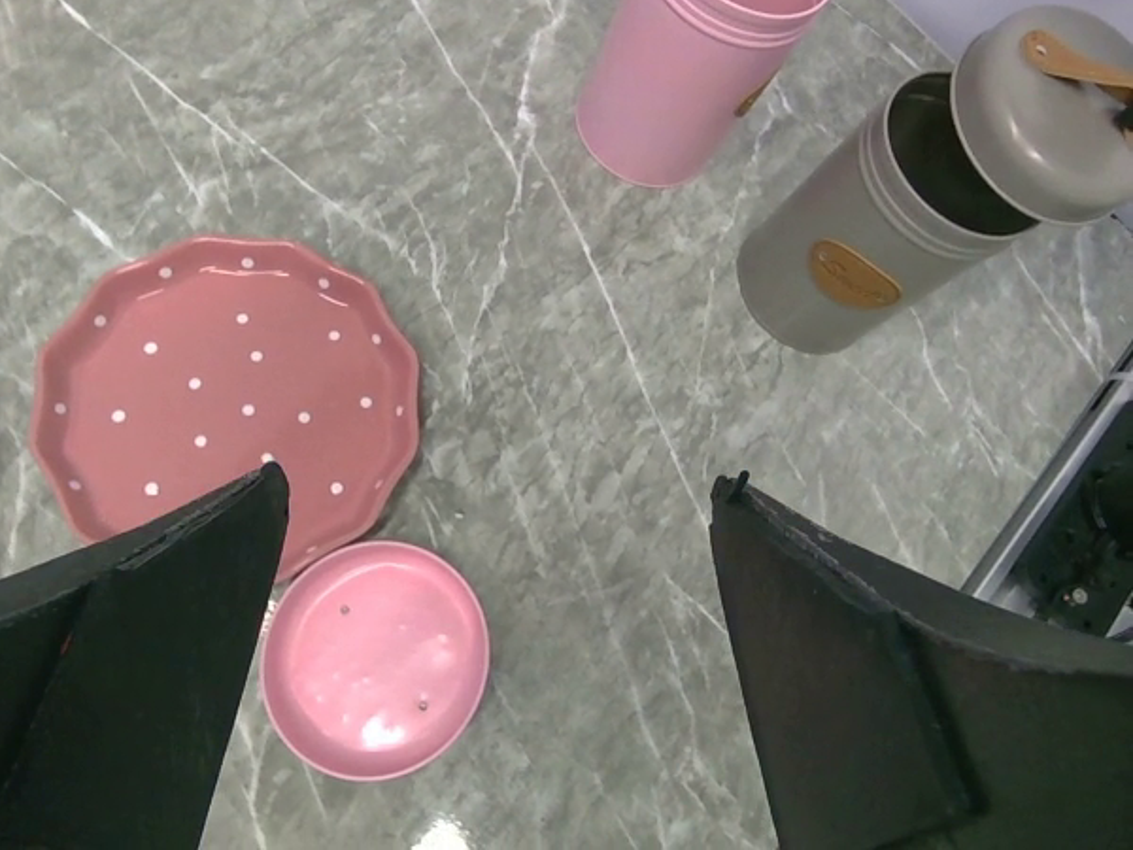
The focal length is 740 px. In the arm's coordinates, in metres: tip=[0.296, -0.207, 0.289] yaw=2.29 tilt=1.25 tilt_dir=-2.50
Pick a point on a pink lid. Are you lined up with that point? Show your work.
Pink lid: at (374, 660)
Where the gripper would land, going straight down: (409, 607)
Gap right in the image ≈ -0.017 m
Gap up in the image ≈ -0.027 m
Image right, in the arm's axes = (cos(yaw), sin(yaw)) = (cos(2.29), sin(2.29)) = (-0.659, 0.752)
Image up, in the arm's axes = (-sin(yaw), cos(yaw)) = (-0.752, -0.659)
Move = gap right × image right + gap up × image up = -0.017 × (-0.659, 0.752) + (-0.027) × (-0.752, -0.659) = (0.032, 0.005) m
Target = tip + move = (0.296, -0.207) + (0.032, 0.005) = (0.328, -0.202) m
Distance to move = √(0.032² + 0.005²) = 0.032 m
Lined up (within 0.02 m)? 0.032 ≥ 0.02, so no
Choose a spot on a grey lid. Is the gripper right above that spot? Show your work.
Grey lid: at (1043, 136)
Where the gripper would land, going straight down: (409, 607)
Gap right in the image ≈ 0.260 m
Gap up in the image ≈ 0.197 m
Image right, in the arm's axes = (cos(yaw), sin(yaw)) = (cos(2.29), sin(2.29)) = (-0.659, 0.752)
Image up, in the arm's axes = (-sin(yaw), cos(yaw)) = (-0.752, -0.659)
Move = gap right × image right + gap up × image up = 0.260 × (-0.659, 0.752) + 0.197 × (-0.752, -0.659) = (-0.319, 0.066) m
Target = tip + move = (0.296, -0.207) + (-0.319, 0.066) = (-0.023, -0.141) m
Distance to move = √((-0.319)² + 0.066²) = 0.326 m
Lined up (within 0.02 m)? 0.326 ≥ 0.02, so no
